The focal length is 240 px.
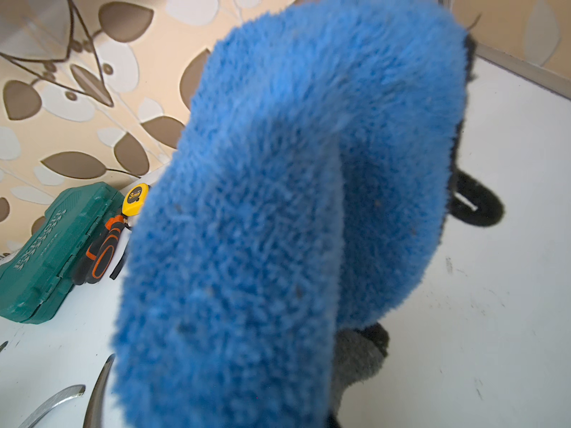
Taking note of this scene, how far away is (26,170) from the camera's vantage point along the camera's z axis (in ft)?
1.579

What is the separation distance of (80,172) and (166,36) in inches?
13.40

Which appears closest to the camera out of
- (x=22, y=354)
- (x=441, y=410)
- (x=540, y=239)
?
(x=441, y=410)

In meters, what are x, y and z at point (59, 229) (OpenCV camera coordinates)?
(-0.426, 0.026, 0.432)

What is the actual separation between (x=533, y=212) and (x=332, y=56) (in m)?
0.243

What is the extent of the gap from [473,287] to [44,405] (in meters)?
0.493

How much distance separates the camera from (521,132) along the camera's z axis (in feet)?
0.792

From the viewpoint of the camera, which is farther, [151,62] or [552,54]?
[151,62]

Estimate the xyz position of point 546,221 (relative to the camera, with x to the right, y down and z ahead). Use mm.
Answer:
(203, 5, 196)

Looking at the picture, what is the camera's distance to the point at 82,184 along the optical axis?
0.535 metres

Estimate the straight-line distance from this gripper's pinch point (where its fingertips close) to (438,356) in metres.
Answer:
0.146

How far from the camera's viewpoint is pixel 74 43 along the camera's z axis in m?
0.364

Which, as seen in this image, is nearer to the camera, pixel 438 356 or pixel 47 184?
pixel 438 356

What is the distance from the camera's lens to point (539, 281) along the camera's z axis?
17.9 cm

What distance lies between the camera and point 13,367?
36.1 centimetres

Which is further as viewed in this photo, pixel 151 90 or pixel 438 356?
pixel 151 90

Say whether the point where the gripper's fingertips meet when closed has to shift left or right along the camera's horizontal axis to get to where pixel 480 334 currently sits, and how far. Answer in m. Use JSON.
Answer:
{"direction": "right", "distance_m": 0.139}

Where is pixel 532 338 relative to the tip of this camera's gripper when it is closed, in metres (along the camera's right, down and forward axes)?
(0.164, 0.027, 0.069)

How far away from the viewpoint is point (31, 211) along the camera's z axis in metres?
0.547

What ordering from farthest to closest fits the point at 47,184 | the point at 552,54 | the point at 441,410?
the point at 47,184 > the point at 552,54 > the point at 441,410

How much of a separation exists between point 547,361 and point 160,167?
0.624m

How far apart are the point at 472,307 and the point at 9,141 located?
0.744 metres

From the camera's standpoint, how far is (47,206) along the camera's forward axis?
0.551 meters

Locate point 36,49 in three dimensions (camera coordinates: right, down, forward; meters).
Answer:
(-0.397, -0.243, 0.359)

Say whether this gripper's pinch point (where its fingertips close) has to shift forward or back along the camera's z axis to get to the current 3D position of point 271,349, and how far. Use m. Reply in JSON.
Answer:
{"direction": "back", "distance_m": 0.052}

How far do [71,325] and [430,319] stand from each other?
1.582ft

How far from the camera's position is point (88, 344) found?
323mm
